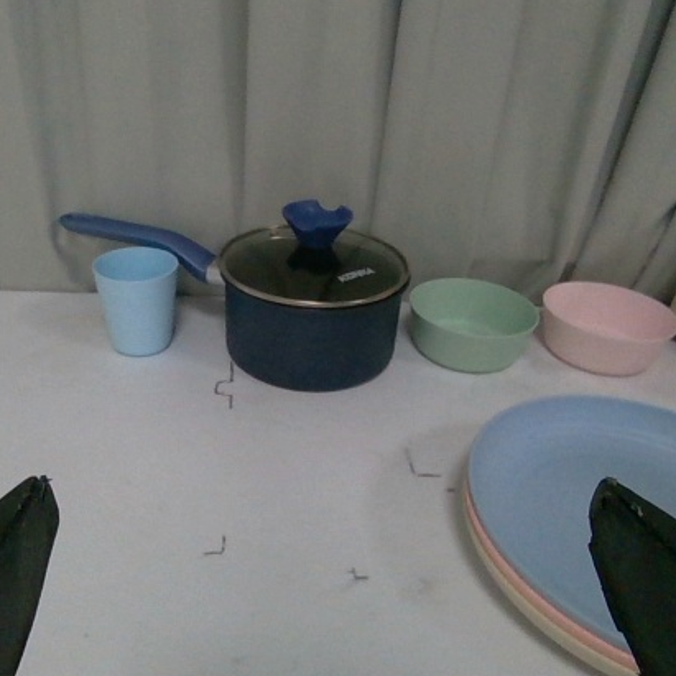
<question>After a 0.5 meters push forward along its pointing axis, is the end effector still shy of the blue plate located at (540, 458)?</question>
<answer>no</answer>
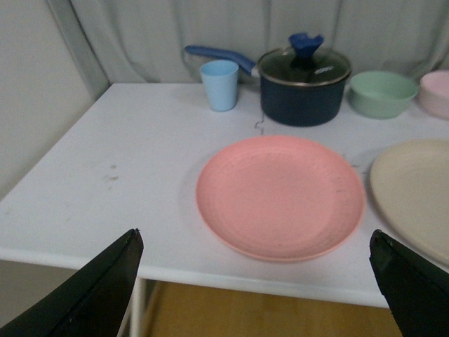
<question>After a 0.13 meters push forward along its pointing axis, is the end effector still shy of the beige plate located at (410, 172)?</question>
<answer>yes</answer>
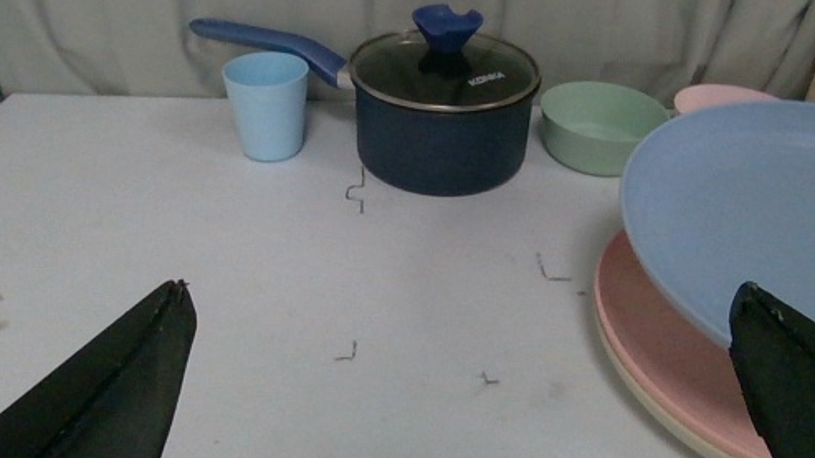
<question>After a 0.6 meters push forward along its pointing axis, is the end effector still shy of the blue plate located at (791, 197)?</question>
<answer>no</answer>
